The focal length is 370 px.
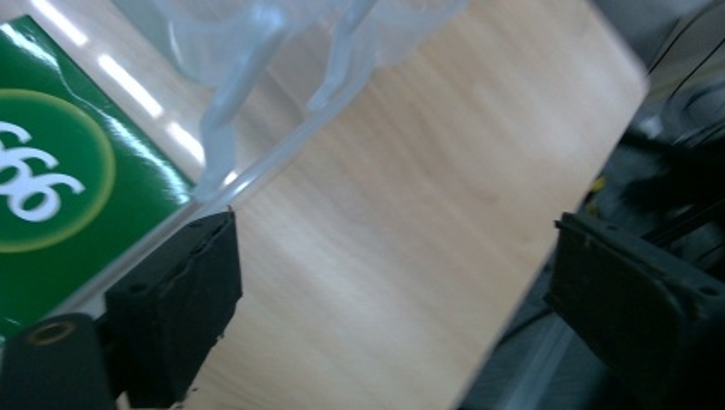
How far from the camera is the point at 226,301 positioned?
0.09 m

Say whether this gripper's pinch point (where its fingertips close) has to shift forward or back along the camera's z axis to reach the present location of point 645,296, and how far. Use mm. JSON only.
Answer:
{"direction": "back", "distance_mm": 47}

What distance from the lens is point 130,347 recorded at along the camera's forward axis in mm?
62

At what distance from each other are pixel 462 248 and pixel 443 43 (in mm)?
160

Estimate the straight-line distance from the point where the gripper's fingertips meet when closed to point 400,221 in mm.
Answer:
141

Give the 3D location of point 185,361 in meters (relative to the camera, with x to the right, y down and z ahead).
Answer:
(-0.033, 0.030, 0.070)

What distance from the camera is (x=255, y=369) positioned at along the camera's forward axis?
207mm

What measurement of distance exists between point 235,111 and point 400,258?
141mm

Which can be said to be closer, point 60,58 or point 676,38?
point 60,58

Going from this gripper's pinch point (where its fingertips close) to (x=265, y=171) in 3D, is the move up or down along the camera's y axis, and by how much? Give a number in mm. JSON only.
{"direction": "up", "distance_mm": 27}

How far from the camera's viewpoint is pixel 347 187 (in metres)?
0.24

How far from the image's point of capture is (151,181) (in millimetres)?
129

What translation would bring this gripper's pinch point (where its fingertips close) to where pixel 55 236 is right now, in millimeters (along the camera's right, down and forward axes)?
(-107, 4, 5)

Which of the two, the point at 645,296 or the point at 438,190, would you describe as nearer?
the point at 645,296

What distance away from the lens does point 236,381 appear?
0.665 feet

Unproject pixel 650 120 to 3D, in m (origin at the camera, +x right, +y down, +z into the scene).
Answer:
(0.955, -0.279, 1.219)

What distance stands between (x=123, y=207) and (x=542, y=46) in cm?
34.4

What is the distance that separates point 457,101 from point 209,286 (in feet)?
0.82

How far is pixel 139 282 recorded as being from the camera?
0.206 feet

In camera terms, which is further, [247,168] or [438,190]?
[438,190]

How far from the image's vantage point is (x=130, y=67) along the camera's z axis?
0.21 metres

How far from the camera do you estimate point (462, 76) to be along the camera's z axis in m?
0.29

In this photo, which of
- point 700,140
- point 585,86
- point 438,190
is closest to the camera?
point 438,190

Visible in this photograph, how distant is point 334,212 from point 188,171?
0.09m

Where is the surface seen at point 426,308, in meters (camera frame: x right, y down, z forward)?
(0.043, 0.069, 0.248)

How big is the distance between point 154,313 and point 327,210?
17.7 cm

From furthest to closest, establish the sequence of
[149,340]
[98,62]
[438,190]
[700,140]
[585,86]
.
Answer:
[700,140] → [585,86] → [438,190] → [98,62] → [149,340]
